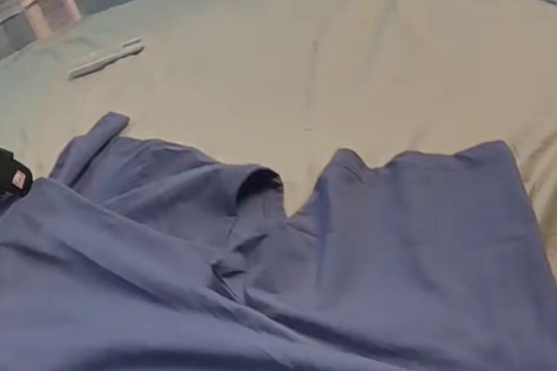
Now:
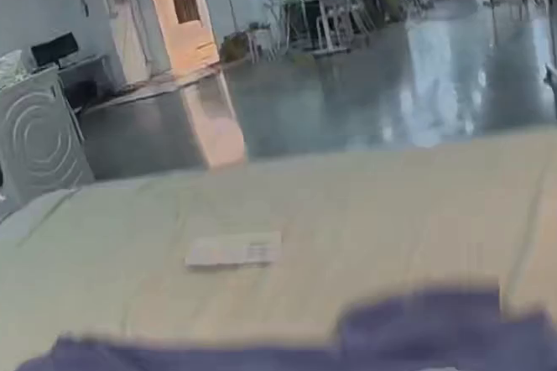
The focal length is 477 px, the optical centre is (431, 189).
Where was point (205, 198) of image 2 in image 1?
[76, 39]
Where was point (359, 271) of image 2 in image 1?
[216, 33]
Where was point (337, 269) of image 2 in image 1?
[198, 37]
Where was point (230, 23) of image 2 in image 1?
out of view
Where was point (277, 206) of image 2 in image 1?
[140, 22]
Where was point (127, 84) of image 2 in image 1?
out of view
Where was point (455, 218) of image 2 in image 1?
out of view
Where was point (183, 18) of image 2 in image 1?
out of view
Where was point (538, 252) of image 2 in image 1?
out of view
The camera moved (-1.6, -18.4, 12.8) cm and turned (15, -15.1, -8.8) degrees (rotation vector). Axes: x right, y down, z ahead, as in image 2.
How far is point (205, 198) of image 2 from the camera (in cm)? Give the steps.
Match in image 1: (76, 39)
Lens distortion: too large to triangulate
Estimated depth ≈ 90.2 cm
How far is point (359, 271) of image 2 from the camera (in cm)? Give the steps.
Match in image 1: (216, 33)
Lens distortion: too large to triangulate
Estimated depth ≈ 59.7 cm
